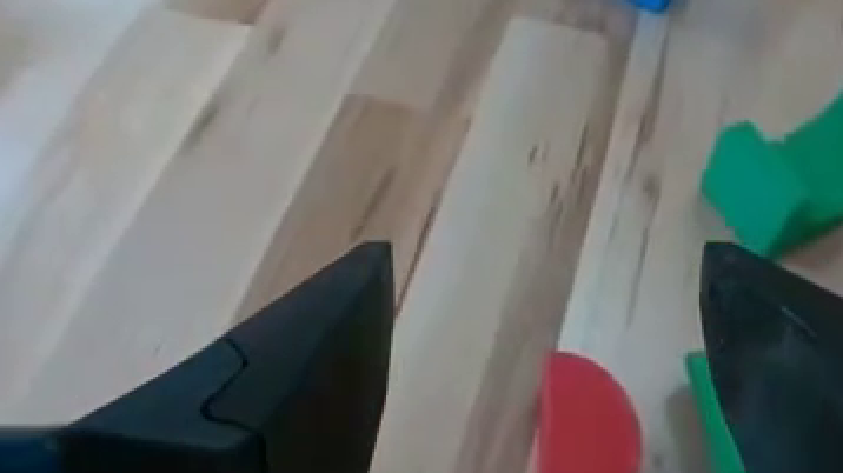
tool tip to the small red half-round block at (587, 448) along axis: 31 millimetres
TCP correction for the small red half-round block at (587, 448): right 11 millimetres, down 58 millimetres
